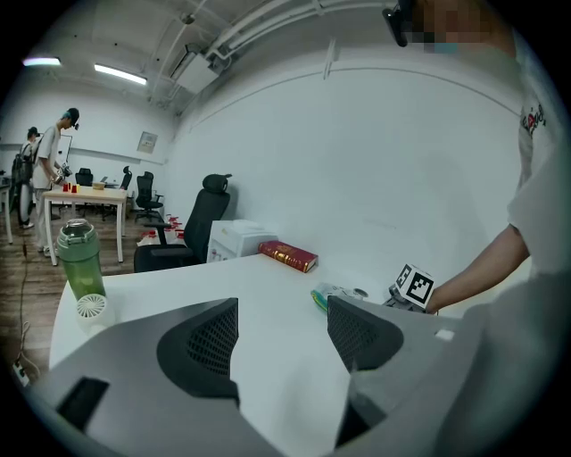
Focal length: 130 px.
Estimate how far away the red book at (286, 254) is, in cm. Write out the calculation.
Physical span ≈ 28.4 cm
Edge pixels: (260, 243), (313, 265)
Apparent span = √((313 - 260)² + (265 - 243)²) = 57 px
Distance = focal length × physical span / apparent span = 130 × 28.4 / 57 = 64.8 cm
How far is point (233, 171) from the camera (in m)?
1.130
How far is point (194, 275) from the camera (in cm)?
34.3
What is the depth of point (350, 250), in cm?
64.1
